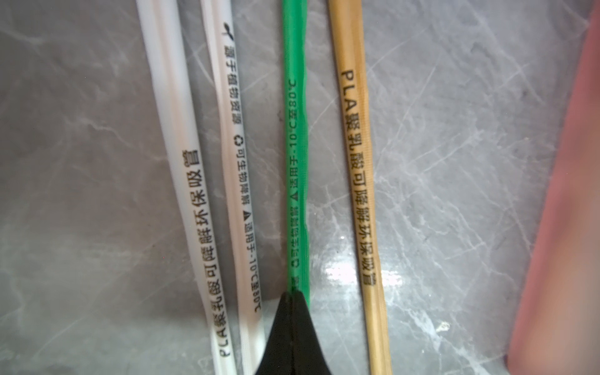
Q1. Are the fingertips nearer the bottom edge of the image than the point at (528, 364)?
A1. no

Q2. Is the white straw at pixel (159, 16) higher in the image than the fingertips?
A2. yes

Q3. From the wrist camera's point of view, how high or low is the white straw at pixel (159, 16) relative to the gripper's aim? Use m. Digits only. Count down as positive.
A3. -0.104

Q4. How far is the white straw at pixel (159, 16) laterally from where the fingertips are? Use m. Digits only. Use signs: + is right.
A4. -0.048

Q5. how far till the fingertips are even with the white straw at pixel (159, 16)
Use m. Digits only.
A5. 0.030

